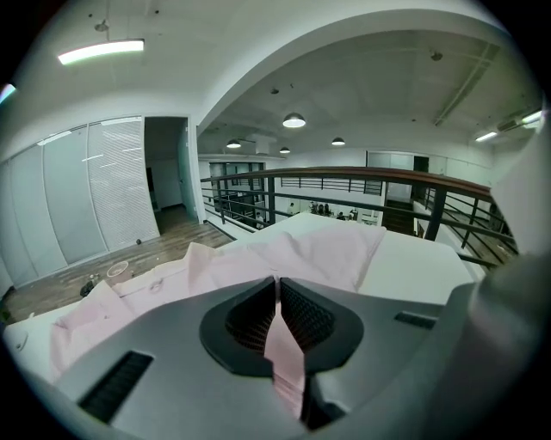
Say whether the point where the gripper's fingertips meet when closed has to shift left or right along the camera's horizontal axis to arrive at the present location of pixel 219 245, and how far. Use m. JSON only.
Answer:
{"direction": "left", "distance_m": 0.883}

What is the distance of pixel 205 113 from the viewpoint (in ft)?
5.756

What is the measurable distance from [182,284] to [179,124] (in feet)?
11.500

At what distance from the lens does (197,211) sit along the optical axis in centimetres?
254.4

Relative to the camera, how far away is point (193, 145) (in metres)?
2.166

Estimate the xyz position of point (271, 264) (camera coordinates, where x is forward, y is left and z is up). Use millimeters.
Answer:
(286, 15, -106)

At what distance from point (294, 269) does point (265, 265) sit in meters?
0.066

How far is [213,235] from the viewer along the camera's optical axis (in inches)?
83.25

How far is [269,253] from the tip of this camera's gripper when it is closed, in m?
0.216

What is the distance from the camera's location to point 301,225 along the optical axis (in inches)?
20.81

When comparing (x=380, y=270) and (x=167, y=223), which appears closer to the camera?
(x=380, y=270)

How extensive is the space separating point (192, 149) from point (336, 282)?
3097 mm

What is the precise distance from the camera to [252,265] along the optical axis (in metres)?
0.282

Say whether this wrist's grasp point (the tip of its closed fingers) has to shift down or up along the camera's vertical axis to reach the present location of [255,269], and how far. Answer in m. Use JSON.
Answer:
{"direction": "down", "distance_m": 0.059}

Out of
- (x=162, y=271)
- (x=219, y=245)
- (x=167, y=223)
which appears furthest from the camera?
(x=167, y=223)

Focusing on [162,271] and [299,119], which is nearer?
[162,271]

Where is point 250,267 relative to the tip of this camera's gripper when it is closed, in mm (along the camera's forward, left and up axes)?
(165, 69, -58)

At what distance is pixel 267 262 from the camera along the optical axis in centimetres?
29.1

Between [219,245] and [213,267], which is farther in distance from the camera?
[219,245]

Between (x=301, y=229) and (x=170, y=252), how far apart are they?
6.795ft

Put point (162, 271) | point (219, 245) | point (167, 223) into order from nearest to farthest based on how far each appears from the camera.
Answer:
point (162, 271), point (219, 245), point (167, 223)

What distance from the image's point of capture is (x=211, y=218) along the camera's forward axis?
2.648m

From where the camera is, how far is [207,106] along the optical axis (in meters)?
1.650

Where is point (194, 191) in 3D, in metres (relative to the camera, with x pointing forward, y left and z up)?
(2.404, 1.758, 0.565)

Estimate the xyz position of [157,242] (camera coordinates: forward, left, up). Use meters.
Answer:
(1.813, 2.156, -0.444)

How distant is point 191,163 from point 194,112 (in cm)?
112.4

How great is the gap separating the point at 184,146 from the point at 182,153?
31.2 centimetres
